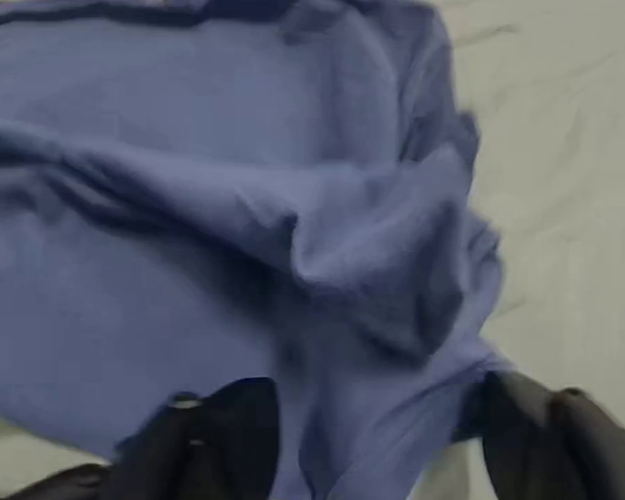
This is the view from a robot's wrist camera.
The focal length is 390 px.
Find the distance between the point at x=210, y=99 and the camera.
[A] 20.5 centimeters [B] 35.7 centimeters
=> [A]
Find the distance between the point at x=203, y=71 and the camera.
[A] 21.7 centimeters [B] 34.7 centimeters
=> [A]
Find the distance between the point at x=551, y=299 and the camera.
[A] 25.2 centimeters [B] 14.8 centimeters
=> [B]
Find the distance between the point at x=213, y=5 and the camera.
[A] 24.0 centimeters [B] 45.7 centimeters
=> [A]
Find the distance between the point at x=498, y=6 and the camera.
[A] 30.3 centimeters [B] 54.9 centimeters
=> [A]
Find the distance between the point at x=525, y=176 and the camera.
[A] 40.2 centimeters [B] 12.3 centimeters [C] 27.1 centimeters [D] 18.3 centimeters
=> [D]
